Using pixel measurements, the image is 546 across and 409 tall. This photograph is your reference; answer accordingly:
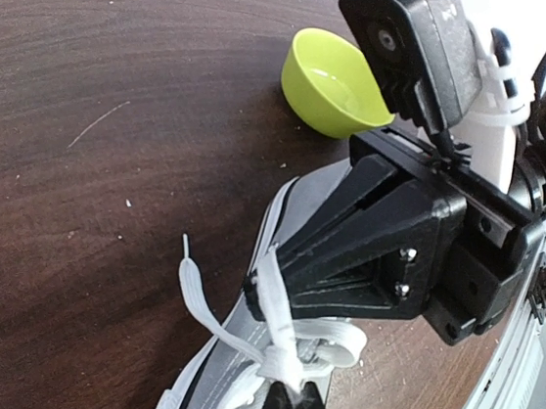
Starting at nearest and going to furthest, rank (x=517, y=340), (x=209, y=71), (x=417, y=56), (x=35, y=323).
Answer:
(x=417, y=56) → (x=35, y=323) → (x=209, y=71) → (x=517, y=340)

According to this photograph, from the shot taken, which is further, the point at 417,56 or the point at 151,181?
the point at 151,181

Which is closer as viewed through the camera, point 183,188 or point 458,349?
point 183,188

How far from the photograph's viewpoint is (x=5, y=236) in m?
0.137

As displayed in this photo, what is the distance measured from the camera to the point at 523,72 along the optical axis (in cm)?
7.9

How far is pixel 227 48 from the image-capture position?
28.2 cm

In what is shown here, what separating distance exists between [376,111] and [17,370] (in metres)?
0.330

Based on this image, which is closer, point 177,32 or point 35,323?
point 35,323

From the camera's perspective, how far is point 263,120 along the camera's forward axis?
26.4 cm

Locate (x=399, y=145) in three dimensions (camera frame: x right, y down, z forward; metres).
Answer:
(0.057, -0.027, 0.141)

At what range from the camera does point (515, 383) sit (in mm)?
309

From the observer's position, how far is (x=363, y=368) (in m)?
0.213

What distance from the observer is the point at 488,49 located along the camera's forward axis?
7.8 cm

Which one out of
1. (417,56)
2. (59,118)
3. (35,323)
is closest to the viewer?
(417,56)

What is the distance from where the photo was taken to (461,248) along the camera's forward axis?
11.3 cm

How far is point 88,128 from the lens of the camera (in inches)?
7.34

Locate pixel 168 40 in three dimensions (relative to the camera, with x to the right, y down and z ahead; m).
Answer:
(-0.090, -0.141, 0.251)

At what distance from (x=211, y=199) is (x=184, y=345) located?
0.306ft

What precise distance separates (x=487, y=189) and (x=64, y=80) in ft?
0.836

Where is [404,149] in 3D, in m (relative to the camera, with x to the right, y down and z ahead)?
(0.058, -0.025, 0.137)

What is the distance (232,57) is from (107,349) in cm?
25.2

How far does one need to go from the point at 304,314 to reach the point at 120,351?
9.9cm

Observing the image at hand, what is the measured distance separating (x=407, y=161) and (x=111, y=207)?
6.21 inches
